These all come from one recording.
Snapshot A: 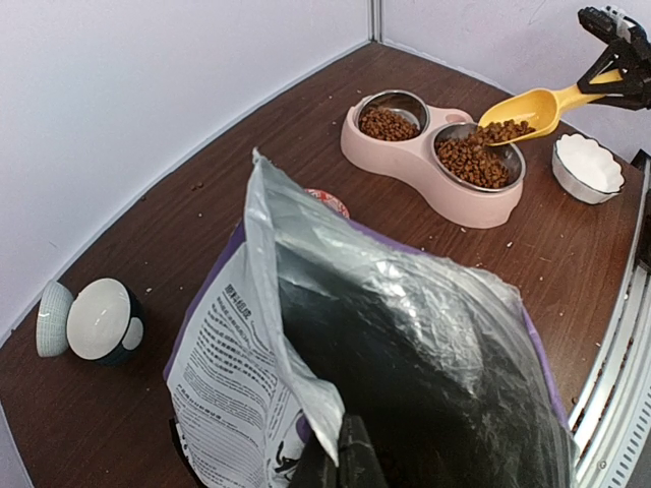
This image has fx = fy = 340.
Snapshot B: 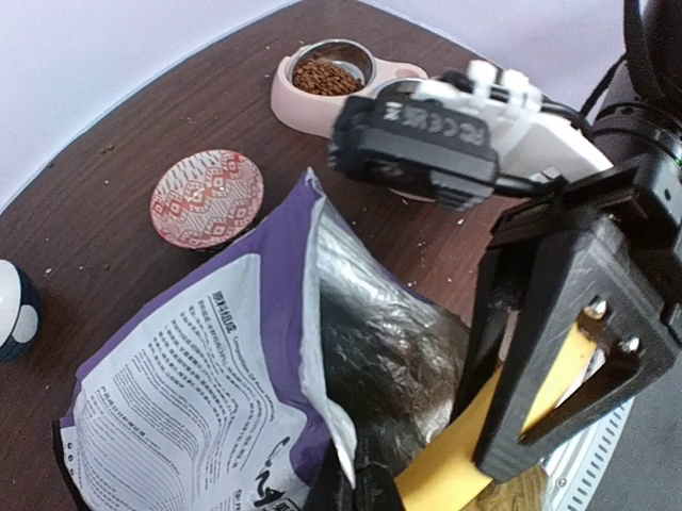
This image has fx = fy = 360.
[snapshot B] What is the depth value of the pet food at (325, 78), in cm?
43.0
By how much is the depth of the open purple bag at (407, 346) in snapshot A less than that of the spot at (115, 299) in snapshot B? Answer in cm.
21.3
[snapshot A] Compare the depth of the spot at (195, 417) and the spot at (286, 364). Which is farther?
spot at (195, 417)
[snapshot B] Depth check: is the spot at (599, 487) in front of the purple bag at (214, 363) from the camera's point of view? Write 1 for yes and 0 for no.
0
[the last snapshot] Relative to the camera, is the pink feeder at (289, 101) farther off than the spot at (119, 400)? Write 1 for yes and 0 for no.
1
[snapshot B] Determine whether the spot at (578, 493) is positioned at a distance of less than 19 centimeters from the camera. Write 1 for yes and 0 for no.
0
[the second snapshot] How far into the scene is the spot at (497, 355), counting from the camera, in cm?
12.7
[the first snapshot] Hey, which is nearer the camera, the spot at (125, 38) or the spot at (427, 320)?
spot at (427, 320)
